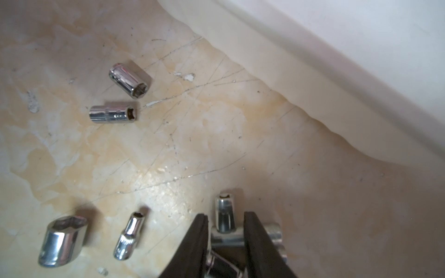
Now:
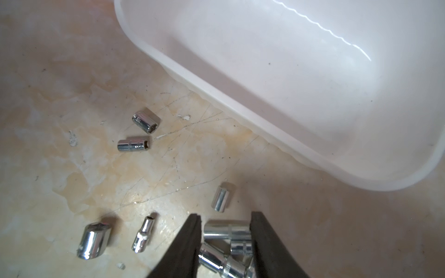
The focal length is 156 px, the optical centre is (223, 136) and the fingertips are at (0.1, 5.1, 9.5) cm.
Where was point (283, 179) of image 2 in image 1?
[325, 171]
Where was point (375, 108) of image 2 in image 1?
out of view
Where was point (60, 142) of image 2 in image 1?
[17, 106]
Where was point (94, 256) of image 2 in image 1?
[64, 262]
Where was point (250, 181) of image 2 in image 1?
[277, 173]
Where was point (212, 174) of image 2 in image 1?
[224, 159]
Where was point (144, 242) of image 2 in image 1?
[131, 247]
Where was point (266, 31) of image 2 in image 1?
out of view
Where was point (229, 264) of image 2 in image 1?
out of view
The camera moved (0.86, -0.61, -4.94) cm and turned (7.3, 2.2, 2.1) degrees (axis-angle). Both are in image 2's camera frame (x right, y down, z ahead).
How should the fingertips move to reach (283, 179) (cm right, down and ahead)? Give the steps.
Same point in image 1: (325, 171)
Lens distortion: small
Corrected for the turn = (325, 171) rotated by (-7.3, -2.2, -2.1) degrees = (322, 188)
Disparity in x = 322 - 283 = 39 px
Pixels from centre = 322 - 223 = 99 px
Depth = (focal length · move right - pixels from centre · move ahead) / disparity = (156 · 0.86 - 99 · (-4.94)) / 39 = (134.16 - (-489.06)) / 39 = 623.22 / 39 = 16.0 cm
Right of the camera ≈ 6.1 cm
Down from the camera ≈ 4.1 cm
Offset = (right, down, depth) - fingertips = (6.1, 4.1, 16.0) - (0.1, 5.1, 9.5) = (6.0, -1.0, 6.5) cm
Is that point where the fingertips would close? no
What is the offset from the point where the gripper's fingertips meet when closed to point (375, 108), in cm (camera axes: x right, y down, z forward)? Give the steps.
Same point in image 1: out of view, so can't triangulate
Estimated depth ≈ 15.1 cm
Right of the camera ≈ 14.7 cm
Down from the camera ≈ -2.5 cm
Offset = (right, down, depth) - fingertips = (14.7, -2.5, 15.1) - (0.1, 5.1, 9.5) = (14.6, -7.6, 5.6) cm
Is that point where the fingertips would close? no
